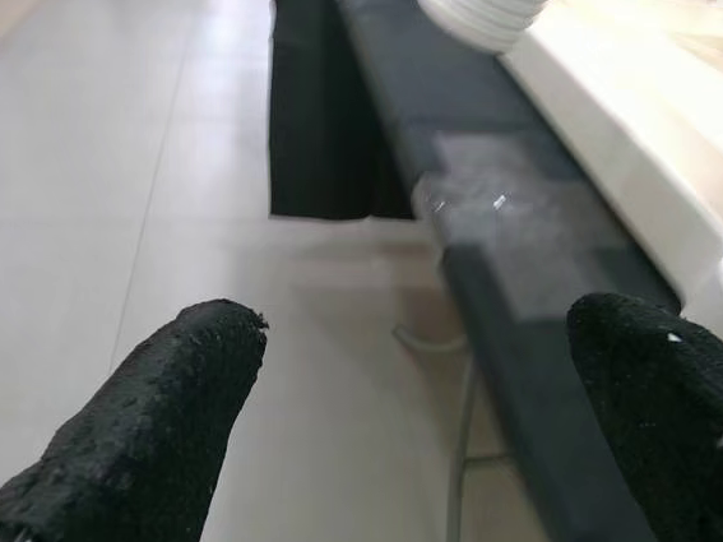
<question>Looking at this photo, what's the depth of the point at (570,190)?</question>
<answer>29.9 cm</answer>
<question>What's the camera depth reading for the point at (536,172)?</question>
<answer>30.9 cm</answer>
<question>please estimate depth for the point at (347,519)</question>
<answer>81.8 cm</answer>
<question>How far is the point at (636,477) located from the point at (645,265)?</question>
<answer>20.6 cm</answer>
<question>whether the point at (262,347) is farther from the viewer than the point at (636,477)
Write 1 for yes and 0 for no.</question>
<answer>1</answer>
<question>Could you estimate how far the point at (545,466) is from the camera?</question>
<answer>16.7 cm</answer>
